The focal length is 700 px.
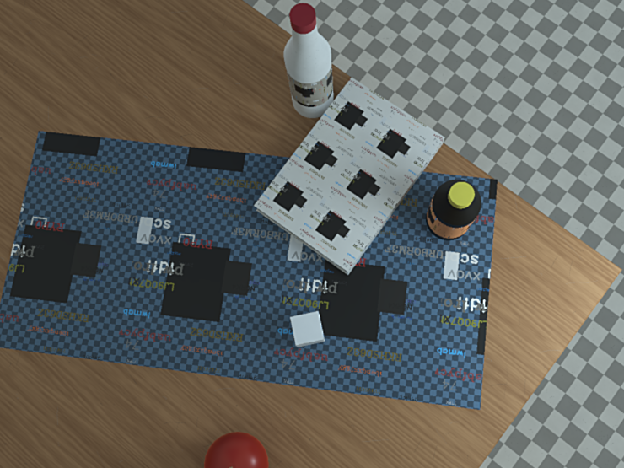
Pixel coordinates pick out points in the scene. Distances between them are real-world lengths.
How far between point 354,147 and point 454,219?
185 millimetres

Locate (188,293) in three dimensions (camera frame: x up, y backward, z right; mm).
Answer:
(-82, -966, -170)

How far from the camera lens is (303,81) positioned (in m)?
0.899

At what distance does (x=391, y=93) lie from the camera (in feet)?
6.038

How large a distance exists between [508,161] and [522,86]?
21.0cm

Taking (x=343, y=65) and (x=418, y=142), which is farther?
(x=343, y=65)

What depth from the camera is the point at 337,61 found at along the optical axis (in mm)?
1869

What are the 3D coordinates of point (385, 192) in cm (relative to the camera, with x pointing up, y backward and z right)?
(5.6, -95.7, 10.0)

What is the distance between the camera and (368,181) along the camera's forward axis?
0.962 m

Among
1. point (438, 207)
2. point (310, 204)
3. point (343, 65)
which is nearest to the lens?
point (438, 207)

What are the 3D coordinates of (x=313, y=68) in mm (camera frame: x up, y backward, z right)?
(205, -873, 2)

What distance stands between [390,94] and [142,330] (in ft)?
3.616

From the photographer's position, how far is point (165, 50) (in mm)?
1053

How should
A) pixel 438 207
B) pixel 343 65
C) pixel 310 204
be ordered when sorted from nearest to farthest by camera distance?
pixel 438 207
pixel 310 204
pixel 343 65

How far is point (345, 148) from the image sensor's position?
3.196 feet

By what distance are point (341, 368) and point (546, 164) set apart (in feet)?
3.507

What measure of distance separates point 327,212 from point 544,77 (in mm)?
1116

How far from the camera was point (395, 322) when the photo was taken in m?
0.943

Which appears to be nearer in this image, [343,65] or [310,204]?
[310,204]

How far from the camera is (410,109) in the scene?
182.8 cm

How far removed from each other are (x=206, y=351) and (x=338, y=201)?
0.884 ft

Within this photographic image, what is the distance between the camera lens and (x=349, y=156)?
0.971 metres

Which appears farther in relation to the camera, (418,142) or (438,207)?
(418,142)
